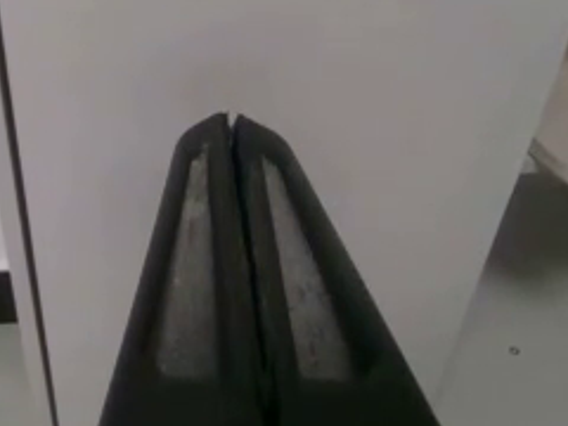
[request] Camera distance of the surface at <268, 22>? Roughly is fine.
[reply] 28 centimeters
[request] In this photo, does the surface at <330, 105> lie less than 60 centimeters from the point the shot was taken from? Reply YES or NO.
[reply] YES
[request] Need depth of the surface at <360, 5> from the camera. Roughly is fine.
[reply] 29 centimeters
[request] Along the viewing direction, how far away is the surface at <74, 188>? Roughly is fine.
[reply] 31 centimeters
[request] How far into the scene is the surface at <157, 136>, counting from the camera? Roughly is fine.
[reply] 30 centimeters
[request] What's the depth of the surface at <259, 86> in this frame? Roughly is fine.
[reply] 30 centimeters
